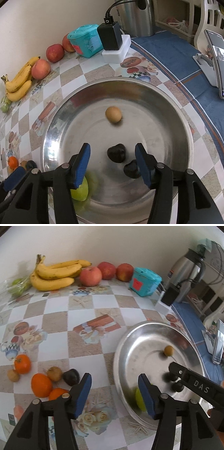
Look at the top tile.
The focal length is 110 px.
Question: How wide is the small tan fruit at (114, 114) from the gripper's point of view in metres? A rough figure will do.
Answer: 0.03 m.

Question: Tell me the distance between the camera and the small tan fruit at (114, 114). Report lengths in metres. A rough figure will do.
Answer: 0.16 m.

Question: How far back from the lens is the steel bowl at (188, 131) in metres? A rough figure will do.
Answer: 0.11 m.

